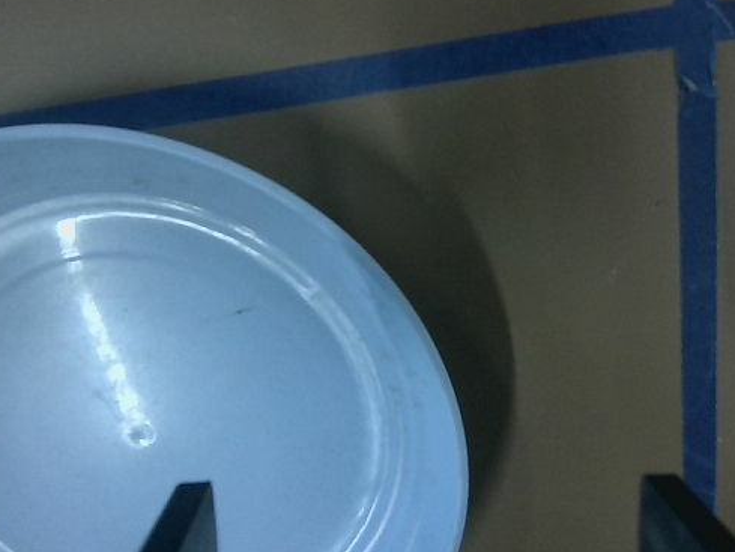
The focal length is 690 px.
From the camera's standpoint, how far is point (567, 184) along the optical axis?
0.184m

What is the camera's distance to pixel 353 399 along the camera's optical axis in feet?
0.679

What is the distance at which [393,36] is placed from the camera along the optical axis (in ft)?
0.568

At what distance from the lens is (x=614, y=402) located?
0.207m

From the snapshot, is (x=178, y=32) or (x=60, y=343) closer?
(x=178, y=32)

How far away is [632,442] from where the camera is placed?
212 mm

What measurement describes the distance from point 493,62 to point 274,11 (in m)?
0.057

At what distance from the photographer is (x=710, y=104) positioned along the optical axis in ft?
0.572

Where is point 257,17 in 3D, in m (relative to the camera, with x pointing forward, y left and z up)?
(0.174, 0.028, 0.066)

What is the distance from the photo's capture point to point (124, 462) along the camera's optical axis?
0.222 m

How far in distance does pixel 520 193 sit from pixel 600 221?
0.023m

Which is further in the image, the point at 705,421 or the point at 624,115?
the point at 705,421

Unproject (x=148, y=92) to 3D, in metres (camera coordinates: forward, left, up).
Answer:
(0.183, 0.058, 0.049)

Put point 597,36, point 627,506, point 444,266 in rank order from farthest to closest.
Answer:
point 627,506
point 444,266
point 597,36

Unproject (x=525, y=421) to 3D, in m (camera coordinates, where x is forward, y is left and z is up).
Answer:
(0.211, -0.048, -0.044)

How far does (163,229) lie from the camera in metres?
0.190

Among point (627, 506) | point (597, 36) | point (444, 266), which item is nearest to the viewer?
point (597, 36)

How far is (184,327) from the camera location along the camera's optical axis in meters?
0.203

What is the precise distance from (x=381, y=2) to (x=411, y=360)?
94 millimetres

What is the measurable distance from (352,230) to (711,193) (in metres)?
0.097

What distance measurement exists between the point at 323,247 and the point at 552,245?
0.063 m

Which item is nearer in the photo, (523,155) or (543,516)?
(523,155)

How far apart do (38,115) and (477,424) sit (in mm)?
153
